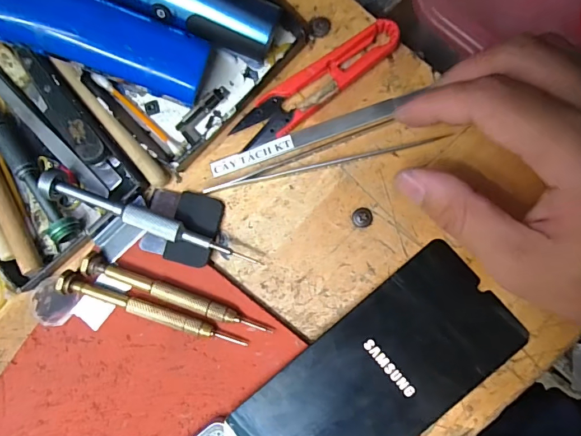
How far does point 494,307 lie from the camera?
0.223 meters

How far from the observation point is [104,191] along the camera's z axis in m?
0.236

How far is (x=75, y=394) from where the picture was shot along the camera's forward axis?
0.780 ft

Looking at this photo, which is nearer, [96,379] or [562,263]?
[562,263]

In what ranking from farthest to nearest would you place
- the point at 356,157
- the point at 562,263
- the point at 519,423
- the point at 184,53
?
the point at 519,423 → the point at 356,157 → the point at 184,53 → the point at 562,263

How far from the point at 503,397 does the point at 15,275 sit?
0.896ft

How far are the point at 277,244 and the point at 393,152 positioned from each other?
0.264ft

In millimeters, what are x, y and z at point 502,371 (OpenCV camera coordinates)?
(108, 79, 223)

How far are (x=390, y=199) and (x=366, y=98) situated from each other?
2.22 inches

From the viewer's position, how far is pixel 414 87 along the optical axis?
0.231 meters

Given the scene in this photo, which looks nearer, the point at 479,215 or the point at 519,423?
the point at 479,215

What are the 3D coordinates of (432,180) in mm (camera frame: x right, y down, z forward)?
(63, -17, 193)

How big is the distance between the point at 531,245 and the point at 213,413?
0.178m

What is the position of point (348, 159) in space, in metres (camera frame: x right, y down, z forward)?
(0.031, -0.032, 0.233)

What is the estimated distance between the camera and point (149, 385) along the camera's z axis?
235 millimetres

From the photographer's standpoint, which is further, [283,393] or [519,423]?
[519,423]

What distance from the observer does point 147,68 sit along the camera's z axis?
8.00 inches

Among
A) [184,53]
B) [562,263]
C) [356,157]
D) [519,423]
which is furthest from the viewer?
[519,423]

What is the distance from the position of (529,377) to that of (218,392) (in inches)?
6.35

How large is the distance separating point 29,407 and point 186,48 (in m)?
0.226

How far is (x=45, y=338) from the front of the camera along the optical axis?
0.788 ft

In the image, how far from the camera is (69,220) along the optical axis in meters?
0.237

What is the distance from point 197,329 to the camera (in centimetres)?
22.6
